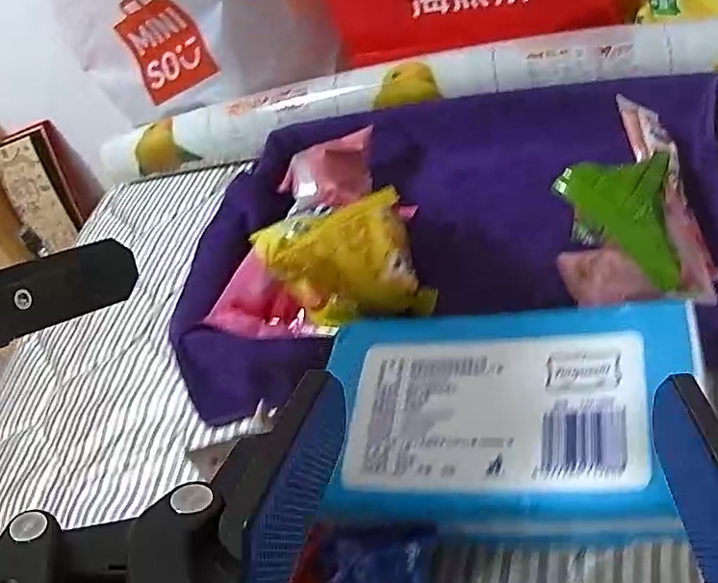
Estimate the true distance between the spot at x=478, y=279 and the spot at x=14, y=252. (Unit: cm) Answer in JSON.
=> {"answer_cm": 89.1}
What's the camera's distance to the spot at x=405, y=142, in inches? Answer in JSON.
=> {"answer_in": 16.8}
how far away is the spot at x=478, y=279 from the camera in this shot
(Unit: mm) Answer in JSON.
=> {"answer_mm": 336}
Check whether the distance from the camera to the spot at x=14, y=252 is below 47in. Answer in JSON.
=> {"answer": true}
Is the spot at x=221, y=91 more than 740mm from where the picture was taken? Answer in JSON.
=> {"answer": false}
